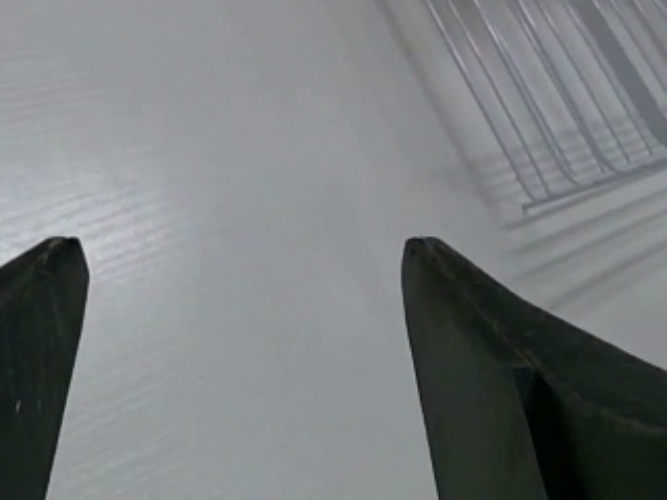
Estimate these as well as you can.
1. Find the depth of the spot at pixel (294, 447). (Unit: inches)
roughly 13.2 in
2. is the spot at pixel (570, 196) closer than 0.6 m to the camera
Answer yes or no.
yes
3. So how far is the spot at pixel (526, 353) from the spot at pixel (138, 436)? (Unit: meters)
roughly 0.233 m
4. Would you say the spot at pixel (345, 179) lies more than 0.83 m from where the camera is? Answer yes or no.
no
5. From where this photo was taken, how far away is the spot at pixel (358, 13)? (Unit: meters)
roughly 0.463 m
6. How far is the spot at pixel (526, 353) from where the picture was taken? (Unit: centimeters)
roughly 9.2 cm
